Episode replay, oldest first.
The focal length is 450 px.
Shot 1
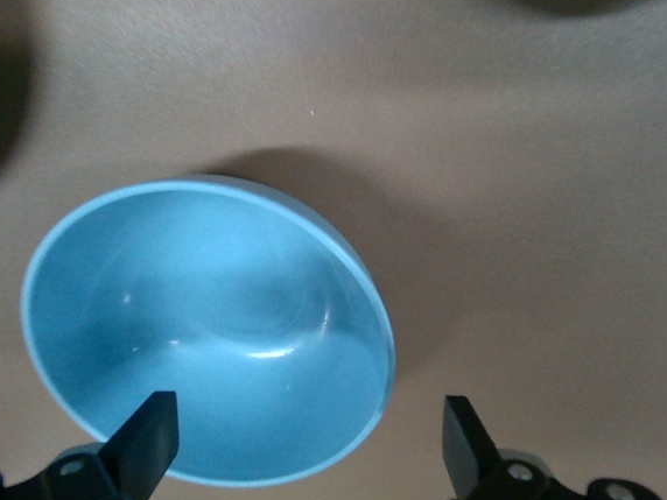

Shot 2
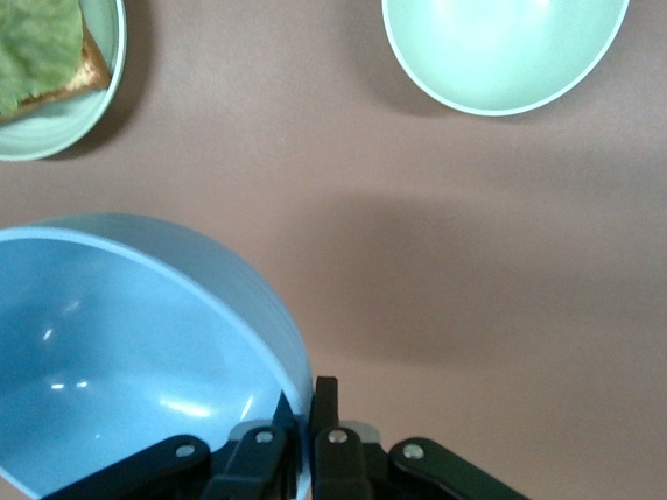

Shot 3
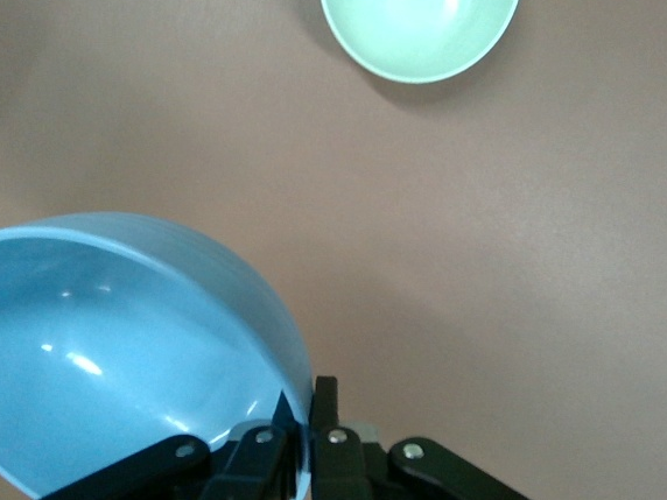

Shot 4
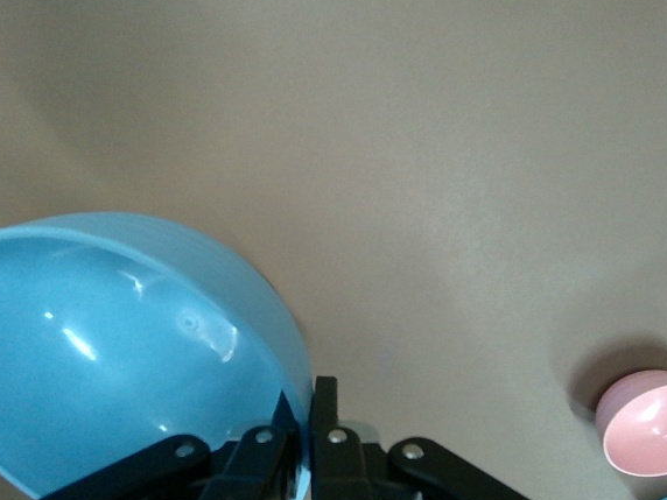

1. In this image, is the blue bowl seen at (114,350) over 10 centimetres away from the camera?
yes
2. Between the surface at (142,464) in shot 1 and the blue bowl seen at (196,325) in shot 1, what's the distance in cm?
8.9
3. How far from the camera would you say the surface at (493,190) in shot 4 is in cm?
43.2
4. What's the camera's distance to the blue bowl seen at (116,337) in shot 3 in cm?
17.9
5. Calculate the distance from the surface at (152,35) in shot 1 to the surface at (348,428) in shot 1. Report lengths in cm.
16.9
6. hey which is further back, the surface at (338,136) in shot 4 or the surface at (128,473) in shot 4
surface at (338,136) in shot 4
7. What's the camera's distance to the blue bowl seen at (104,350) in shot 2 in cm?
17.6
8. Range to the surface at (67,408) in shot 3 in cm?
17.2
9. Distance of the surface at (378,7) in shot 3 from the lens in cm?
34.2
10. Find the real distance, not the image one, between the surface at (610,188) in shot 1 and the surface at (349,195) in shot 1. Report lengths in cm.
10.6
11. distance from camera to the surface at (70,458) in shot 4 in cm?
16.6
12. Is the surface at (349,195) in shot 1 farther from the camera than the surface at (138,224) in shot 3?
yes
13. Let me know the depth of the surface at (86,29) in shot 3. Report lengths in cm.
35.9
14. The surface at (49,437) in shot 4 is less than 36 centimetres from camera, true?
yes
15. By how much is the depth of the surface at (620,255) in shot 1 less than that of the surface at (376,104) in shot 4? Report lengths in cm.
20.6
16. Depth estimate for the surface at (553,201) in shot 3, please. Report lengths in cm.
38.6
